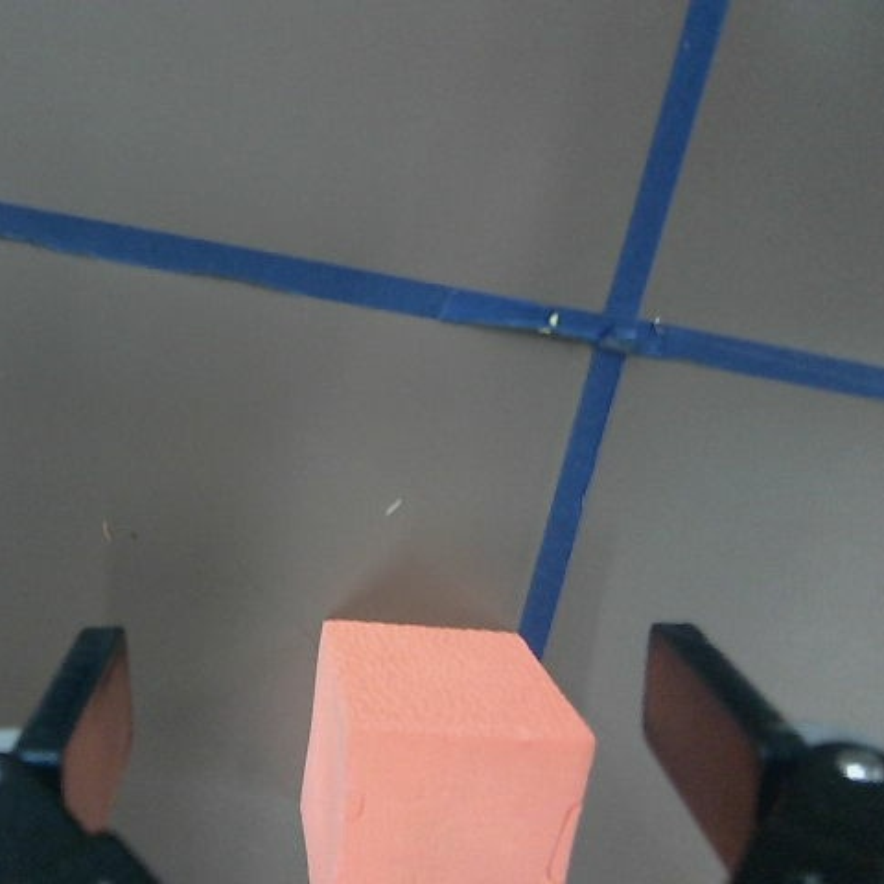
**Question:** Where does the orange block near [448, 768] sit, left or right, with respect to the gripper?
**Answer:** right

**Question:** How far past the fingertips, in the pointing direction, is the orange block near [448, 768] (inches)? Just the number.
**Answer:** 1.3

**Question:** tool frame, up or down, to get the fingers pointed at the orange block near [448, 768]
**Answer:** down

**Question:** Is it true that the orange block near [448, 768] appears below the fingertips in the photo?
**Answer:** yes

